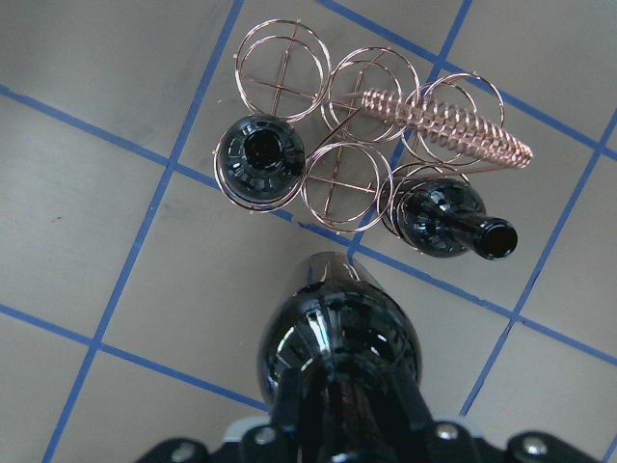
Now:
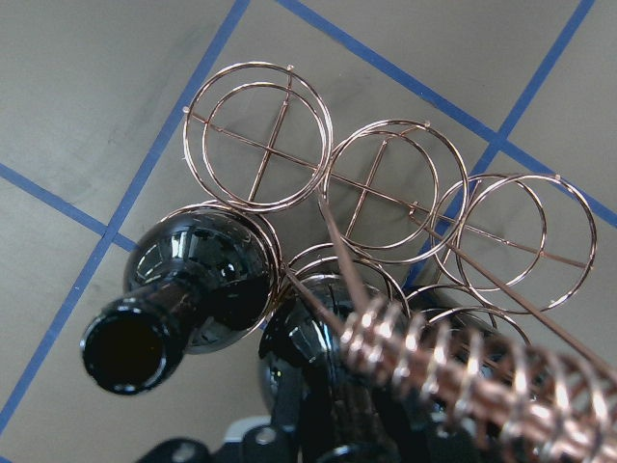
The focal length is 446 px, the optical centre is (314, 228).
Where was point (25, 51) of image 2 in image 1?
[93, 35]
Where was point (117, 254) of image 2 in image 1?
[179, 179]
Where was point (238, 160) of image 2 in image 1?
[258, 98]
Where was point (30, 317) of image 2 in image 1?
[119, 235]
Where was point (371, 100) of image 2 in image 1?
[348, 43]
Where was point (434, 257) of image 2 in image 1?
[406, 148]
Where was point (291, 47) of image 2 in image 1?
[286, 11]
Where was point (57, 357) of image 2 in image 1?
[143, 262]
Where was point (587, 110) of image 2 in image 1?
[499, 32]
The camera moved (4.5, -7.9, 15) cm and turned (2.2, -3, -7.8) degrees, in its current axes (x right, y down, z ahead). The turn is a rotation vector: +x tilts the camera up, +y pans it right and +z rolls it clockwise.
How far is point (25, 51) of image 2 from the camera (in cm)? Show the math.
In image 1: (93, 35)
Lens distortion: small
With the camera's turn undone = (93, 35) rotated by (-2.2, 3, 7.8) degrees = (150, 34)
Parallax in x = 150 − 25 = 125 px
Pixels from centre = 150 − 314 = -164 px
Depth = (focal length × move right − pixels from centre × move ahead) / parallax = (446 × 4.5 − (-164) × 15) / 125 = (2007 − (-2460)) / 125 = 4467 / 125 = 35.7 cm
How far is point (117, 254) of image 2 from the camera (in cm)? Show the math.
In image 1: (179, 179)
Lens distortion: small
With the camera's turn undone = (179, 179) rotated by (-2.2, 3, 7.8) degrees = (211, 181)
Parallax in x = 211 − 117 = 94 px
Pixels from centre = 211 − 314 = -103 px
Depth = (focal length × move right − pixels from centre × move ahead) / parallax = (446 × 4.5 − (-103) × 15) / 94 = (2007 − (-1545)) / 94 = 3552 / 94 = 37.8 cm
